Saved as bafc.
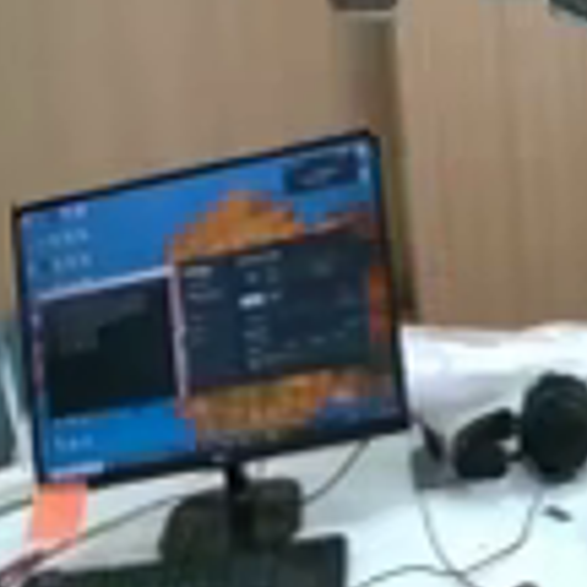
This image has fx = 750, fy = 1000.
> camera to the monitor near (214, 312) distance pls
approximately 1081mm
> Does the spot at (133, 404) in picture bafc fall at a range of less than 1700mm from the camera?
yes
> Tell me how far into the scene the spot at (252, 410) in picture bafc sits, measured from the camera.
approximately 1076mm
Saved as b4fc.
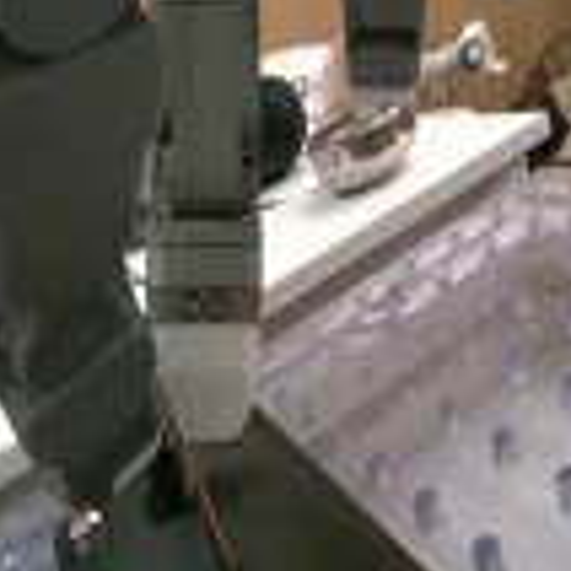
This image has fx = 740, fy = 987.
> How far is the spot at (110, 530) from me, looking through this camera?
approximately 217mm
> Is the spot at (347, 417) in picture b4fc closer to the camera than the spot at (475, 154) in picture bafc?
yes
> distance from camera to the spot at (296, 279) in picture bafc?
approximately 1069mm
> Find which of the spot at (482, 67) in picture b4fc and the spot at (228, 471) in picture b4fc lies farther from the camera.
the spot at (482, 67) in picture b4fc
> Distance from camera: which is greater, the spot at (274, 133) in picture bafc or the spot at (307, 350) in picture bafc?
the spot at (274, 133) in picture bafc
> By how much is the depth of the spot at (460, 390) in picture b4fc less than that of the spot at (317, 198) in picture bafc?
847mm
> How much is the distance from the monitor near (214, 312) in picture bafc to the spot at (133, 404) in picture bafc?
approximately 157mm
